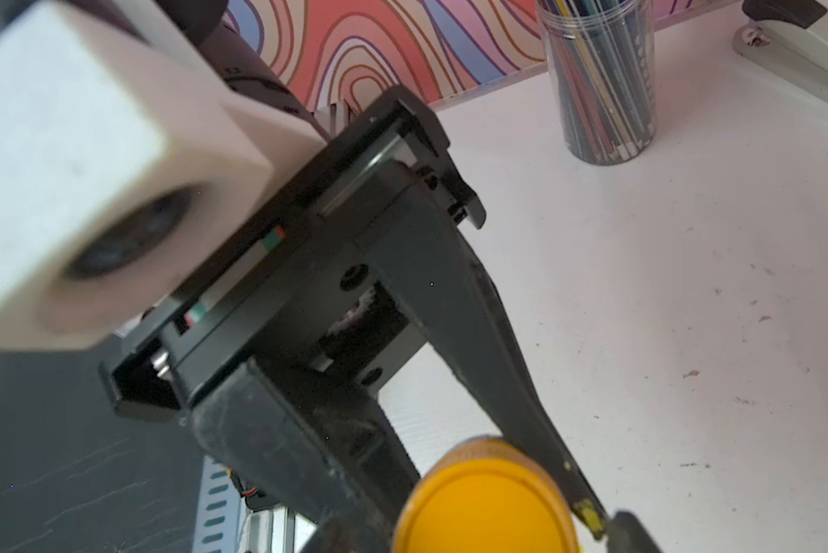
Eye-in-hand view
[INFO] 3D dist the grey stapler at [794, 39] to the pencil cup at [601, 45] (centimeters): 18.2
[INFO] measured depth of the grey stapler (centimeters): 45.0
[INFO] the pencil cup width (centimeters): 7.4
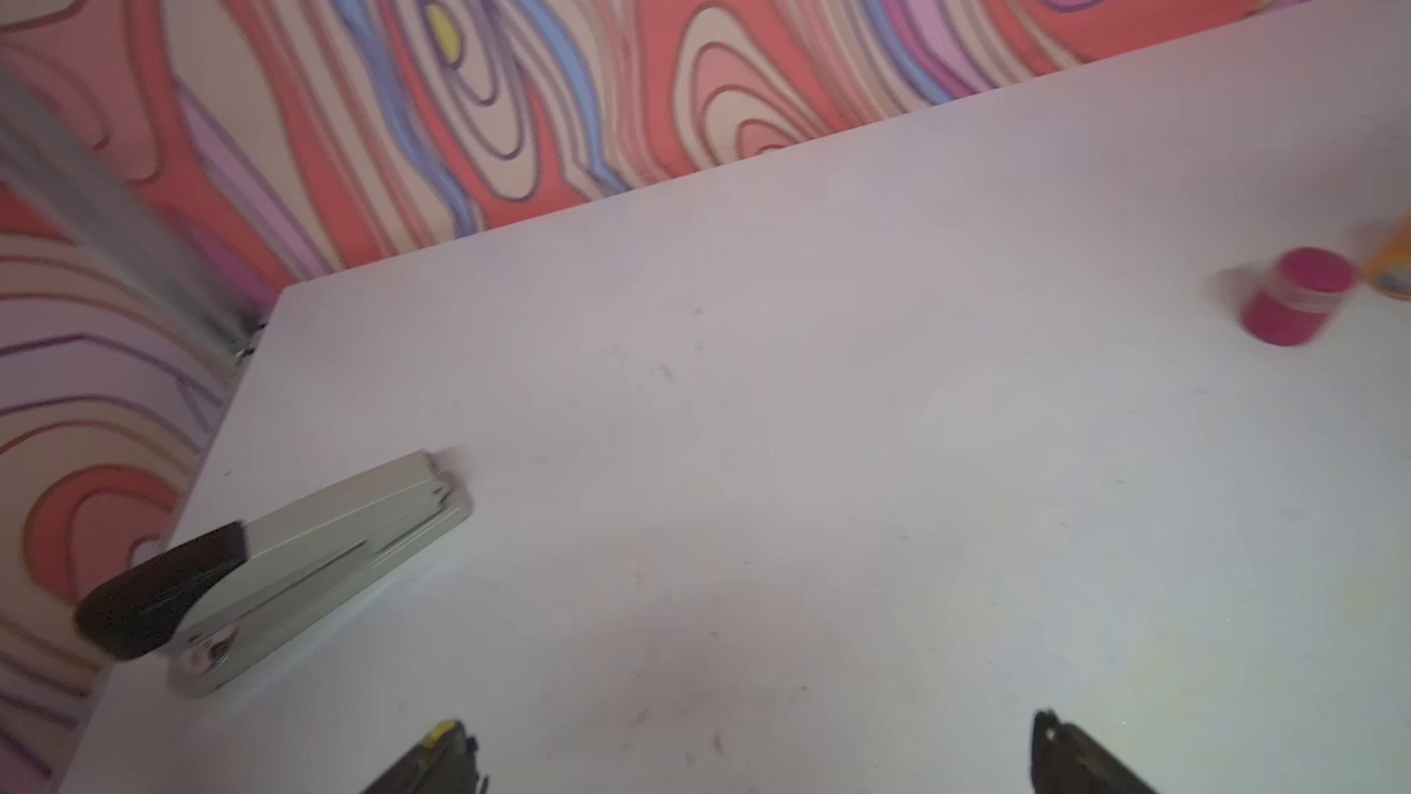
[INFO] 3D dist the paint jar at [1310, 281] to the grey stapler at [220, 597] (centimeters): 52.9
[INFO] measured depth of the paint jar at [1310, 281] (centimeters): 27.4
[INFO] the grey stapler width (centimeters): 5.5
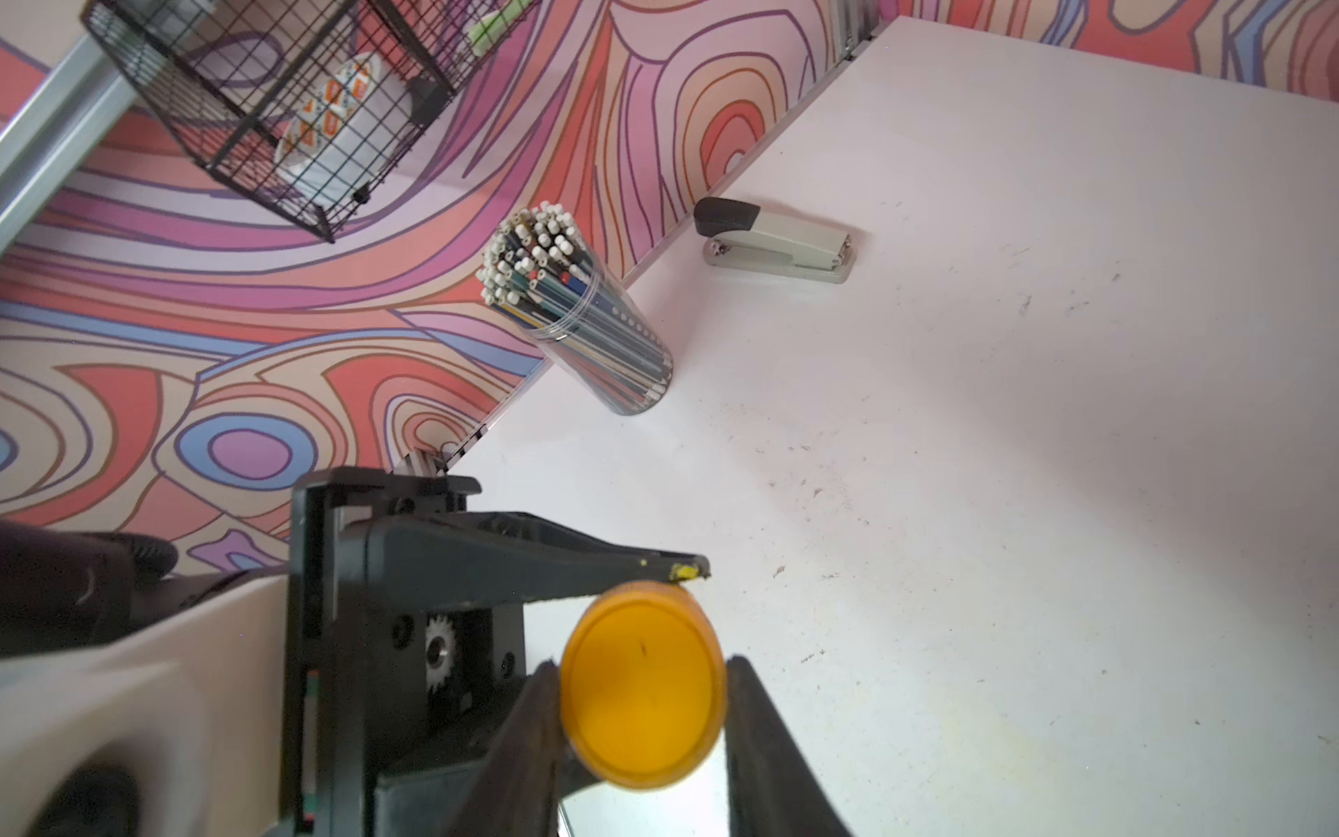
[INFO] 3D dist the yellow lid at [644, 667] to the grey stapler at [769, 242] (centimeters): 40.6
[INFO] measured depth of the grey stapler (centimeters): 42.8
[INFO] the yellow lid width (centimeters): 3.1
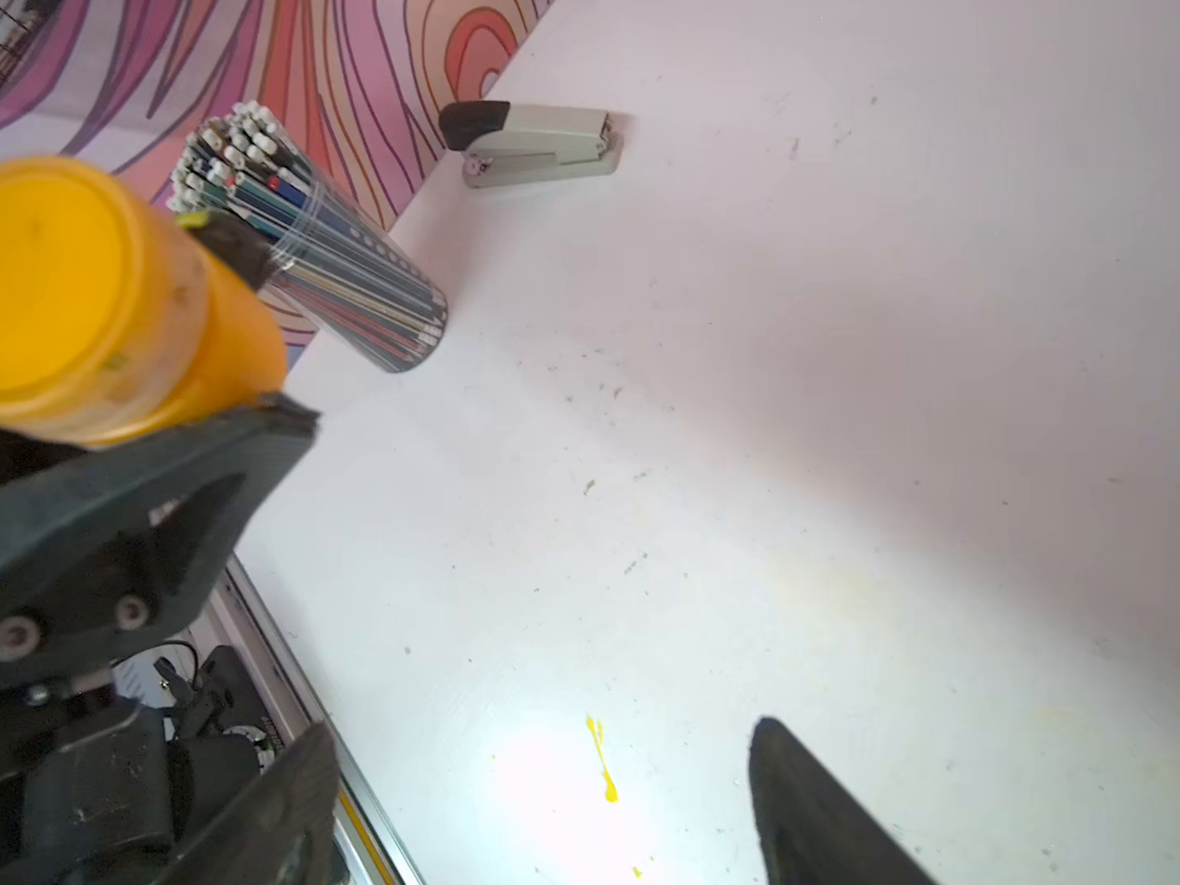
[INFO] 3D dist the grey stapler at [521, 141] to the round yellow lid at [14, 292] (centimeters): 42.4
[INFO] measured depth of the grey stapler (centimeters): 43.3
